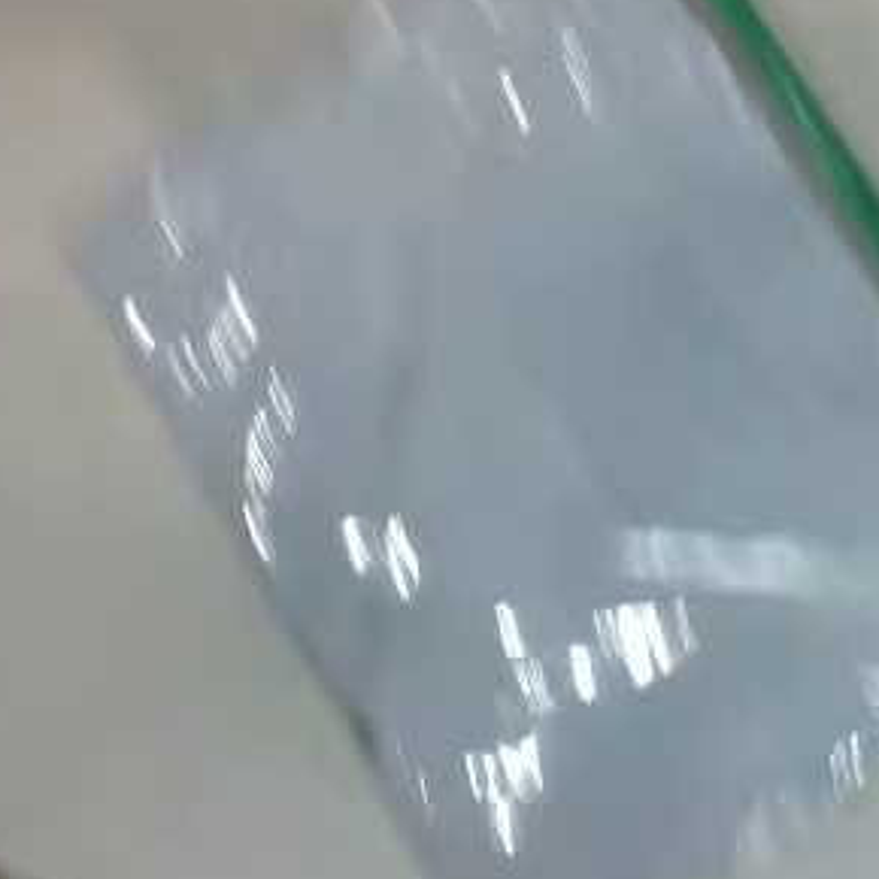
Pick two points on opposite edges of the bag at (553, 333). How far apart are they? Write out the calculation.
Actual size ~ 31.4 cm
Opposite edges: (357, 11), (844, 811)
Size in pixels = sqrt((844 - 357)**2 + (811 - 11)**2) = 937 px
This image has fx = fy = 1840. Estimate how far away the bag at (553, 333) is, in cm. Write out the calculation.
Distance from the camera = focal length * actual size / size in pixels = 1840 * 31.4 / 937 = 61.7 cm
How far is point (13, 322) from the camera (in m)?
0.631
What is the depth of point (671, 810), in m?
0.572
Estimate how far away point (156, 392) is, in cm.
61.7
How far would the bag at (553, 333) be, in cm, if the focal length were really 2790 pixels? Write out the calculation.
Distance from the camera = focal length * actual size / size in pixels = 2790 * 31.4 / 937 = 93.5 cm
